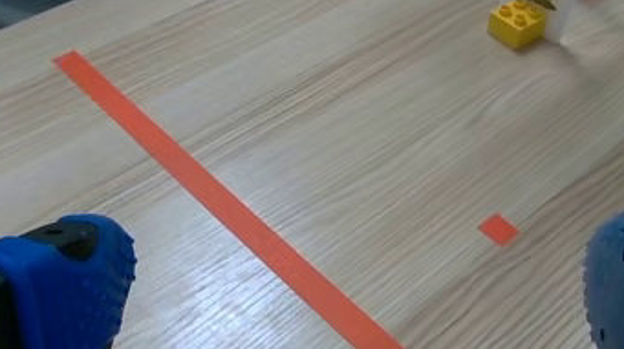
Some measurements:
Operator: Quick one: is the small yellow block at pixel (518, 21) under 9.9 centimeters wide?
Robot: Yes
